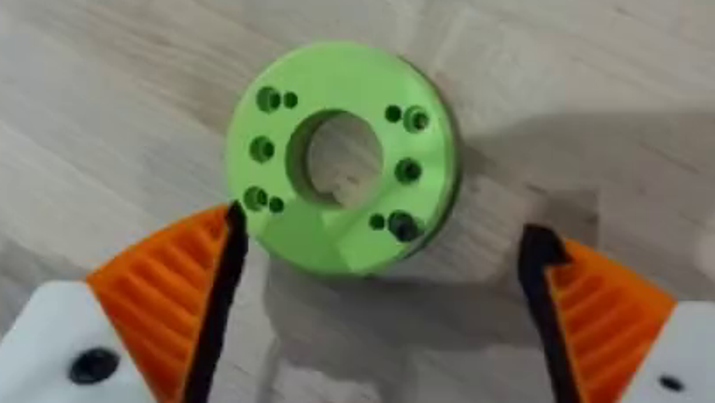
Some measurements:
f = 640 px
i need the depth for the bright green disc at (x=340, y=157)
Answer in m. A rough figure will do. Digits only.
0.26
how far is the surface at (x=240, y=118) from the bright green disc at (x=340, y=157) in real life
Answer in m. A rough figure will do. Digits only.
0.04
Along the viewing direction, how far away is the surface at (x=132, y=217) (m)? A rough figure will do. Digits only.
0.28
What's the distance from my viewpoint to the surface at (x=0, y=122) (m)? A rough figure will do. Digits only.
0.30
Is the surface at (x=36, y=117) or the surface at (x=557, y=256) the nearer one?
surface at (x=557, y=256)
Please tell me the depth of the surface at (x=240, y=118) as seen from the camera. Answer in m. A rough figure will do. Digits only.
0.25
